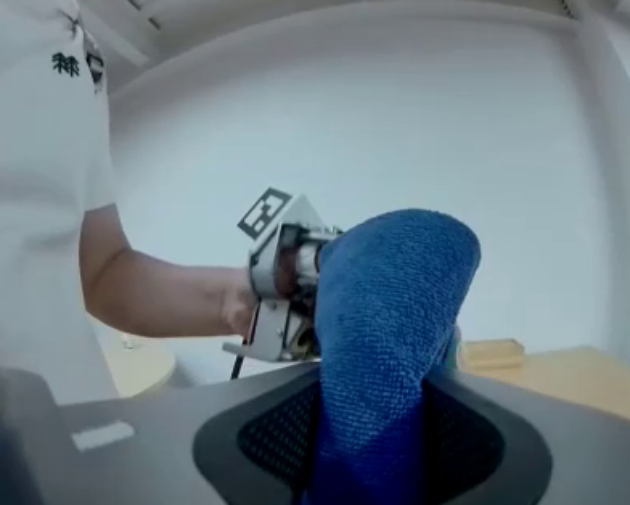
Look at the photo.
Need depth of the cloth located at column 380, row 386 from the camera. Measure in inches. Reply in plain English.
The estimated depth of the cloth located at column 380, row 386 from the camera is 3.1 inches.
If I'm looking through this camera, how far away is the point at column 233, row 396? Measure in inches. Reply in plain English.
The camera sees the point at column 233, row 396 at a depth of 3.1 inches.
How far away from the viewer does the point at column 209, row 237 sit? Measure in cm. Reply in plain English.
The point at column 209, row 237 appears at a camera distance of 125.4 centimeters.
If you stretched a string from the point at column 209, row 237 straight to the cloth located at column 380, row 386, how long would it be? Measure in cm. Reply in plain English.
The actual distance between the point at column 209, row 237 and the cloth located at column 380, row 386 is close to 131.0 centimeters.
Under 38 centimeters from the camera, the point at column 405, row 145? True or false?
False.
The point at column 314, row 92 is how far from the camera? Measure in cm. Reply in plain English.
In camera coordinates, the point at column 314, row 92 has a depth of 108.6 centimeters.
